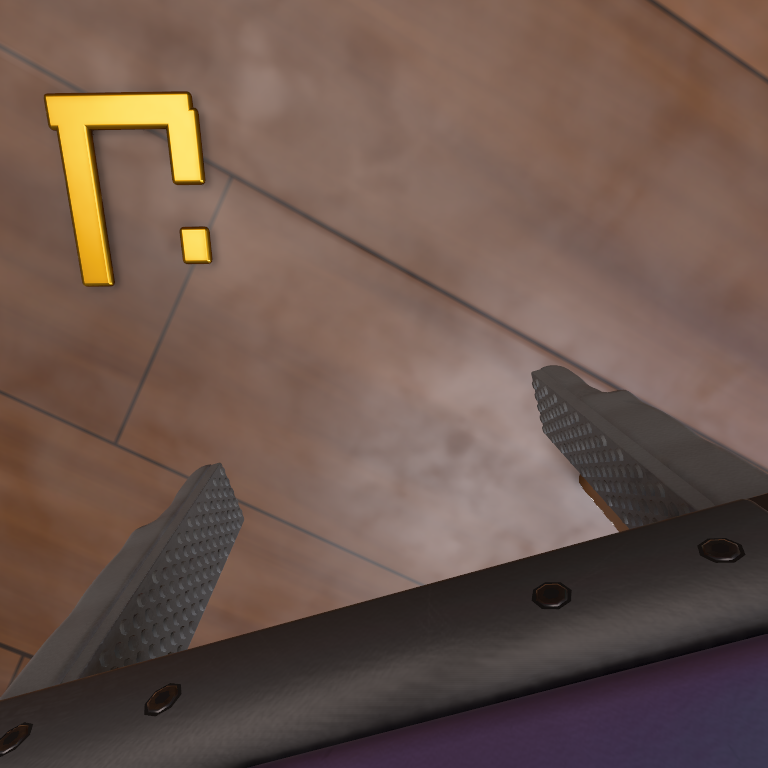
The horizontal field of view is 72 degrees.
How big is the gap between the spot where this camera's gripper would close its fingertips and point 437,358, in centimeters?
7.8

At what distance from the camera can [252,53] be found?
0.214m

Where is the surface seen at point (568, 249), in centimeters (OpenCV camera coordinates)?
(8.3, -6.1, 23.7)

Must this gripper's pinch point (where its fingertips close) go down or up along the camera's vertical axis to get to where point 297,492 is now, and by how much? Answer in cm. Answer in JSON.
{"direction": "down", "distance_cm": 3.3}

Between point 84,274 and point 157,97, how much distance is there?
81mm

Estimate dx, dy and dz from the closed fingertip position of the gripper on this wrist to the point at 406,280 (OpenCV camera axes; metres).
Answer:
(0.011, -0.069, 0.055)

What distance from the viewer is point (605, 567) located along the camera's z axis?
0.066m

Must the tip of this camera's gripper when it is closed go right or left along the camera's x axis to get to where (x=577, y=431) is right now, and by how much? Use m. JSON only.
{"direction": "right", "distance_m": 0.052}

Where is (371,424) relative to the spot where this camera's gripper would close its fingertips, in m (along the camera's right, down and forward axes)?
(-0.006, -0.003, 0.073)

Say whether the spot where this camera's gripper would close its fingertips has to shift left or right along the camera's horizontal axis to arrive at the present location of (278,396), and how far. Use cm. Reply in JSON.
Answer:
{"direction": "left", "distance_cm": 5.0}

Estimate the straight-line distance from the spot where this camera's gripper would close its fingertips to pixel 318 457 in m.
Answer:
0.084

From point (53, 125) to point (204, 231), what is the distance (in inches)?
2.81

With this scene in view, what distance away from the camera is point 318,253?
9.25 inches

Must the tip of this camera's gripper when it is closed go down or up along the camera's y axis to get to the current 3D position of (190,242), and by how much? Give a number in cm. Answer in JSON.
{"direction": "up", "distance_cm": 8.4}

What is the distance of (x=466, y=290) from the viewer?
0.241 m

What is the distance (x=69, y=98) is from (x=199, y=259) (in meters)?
0.079

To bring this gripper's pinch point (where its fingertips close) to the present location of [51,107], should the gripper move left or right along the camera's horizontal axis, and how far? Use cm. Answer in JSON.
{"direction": "left", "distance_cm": 13.5}

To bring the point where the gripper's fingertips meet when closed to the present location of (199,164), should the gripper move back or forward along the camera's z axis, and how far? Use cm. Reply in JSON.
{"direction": "forward", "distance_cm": 3.6}

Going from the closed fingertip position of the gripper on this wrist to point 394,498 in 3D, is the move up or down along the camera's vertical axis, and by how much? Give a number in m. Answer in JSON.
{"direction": "down", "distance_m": 0.036}

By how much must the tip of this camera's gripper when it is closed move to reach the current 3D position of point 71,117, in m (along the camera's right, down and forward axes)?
(-0.127, -0.131, 0.030)
